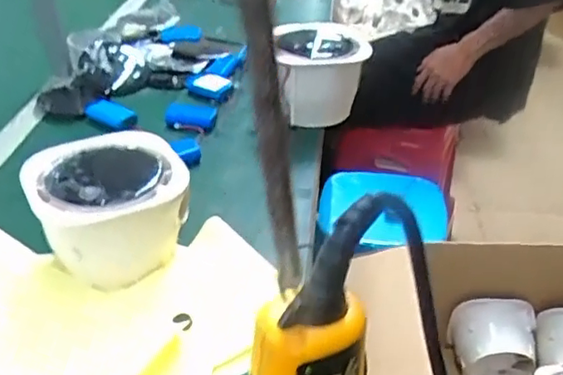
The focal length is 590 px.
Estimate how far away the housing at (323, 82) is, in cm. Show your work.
Edges: (323, 22), (323, 128)
Actual span: about 15.0 cm
Span in pixels = 128 - 22 = 106 px
Depth = focal length * actual span / span in pixels = 590 * 15.0 / 106 = 83.5 cm
